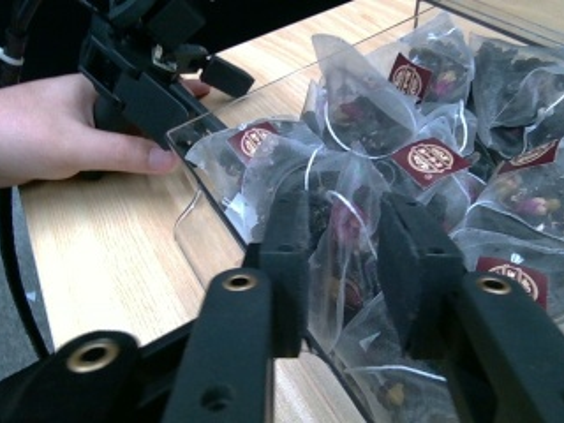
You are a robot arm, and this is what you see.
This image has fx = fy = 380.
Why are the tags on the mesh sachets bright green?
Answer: They aren't green; they're dark red.
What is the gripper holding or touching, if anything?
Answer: Its open jaws are on either side of a mesh sachet, but it isn't clear whether they are touching it.
farther from camera: the spot at (117, 284) than the tea bags at (462, 166)?
Answer: Yep.
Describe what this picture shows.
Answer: A black gripper reaches over a clear container of mesh tea bags on a light wooden table, while a person's hand is beside another black mechanical device at the left.
depth of the spot at (480, 321)
Reply in plain English.
Answer: Estimated at 60 mm.
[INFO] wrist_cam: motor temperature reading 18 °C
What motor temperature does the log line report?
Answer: 18 °C
